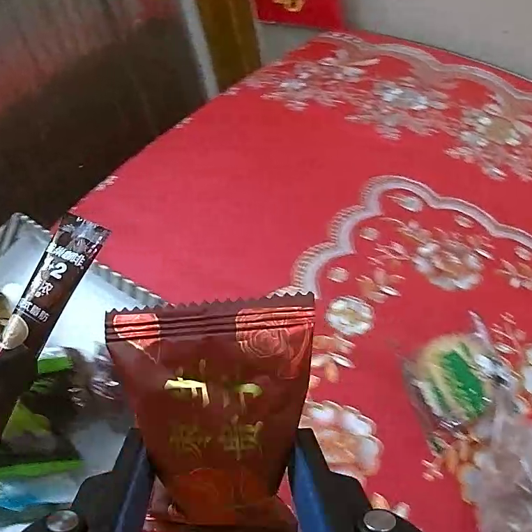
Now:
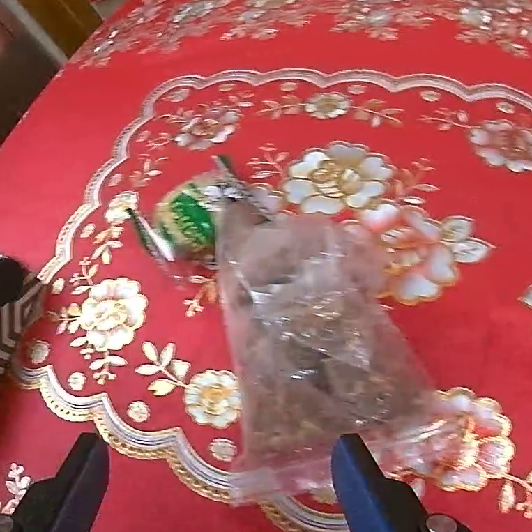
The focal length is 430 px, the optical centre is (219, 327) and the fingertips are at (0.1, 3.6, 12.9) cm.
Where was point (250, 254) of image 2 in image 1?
out of view
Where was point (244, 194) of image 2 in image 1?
[506, 374]
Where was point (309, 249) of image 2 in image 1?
out of view
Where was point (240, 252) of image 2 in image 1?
[527, 451]
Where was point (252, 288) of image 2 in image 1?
out of view
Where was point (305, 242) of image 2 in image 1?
out of view
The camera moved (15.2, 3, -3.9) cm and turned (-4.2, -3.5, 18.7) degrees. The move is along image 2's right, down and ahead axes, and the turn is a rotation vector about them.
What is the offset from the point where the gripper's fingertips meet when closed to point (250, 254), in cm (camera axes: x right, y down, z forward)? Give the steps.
In image 1: out of view, so can't triangulate
Depth ≈ 18.1 cm
Right of the camera = (x - centre x) × depth / focal length = (250 - 219) × 18.1 / 430 = 1.3 cm
Down from the camera = (y - centre y) × depth / focal length = (254 - 327) × 18.1 / 430 = -3.1 cm
Offset = (right, down, depth) - fingertips = (1.3, -3.1, 18.1) - (0.1, 3.6, 12.9) = (1.2, -6.7, 5.2) cm
If I closed now, would that point be between the fingertips? no
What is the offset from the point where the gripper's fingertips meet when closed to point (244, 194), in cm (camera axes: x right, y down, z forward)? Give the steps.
In image 1: (506, 374)
Lens distortion: too large to triangulate
Depth ≈ 22.4 cm
Right of the camera ≈ 1.3 cm
Down from the camera ≈ -7.2 cm
Offset = (right, down, depth) - fingertips = (1.3, -7.2, 22.4) - (0.1, 3.6, 12.9) = (1.2, -10.8, 9.5) cm
If I closed now, would that point be between the fingertips? no
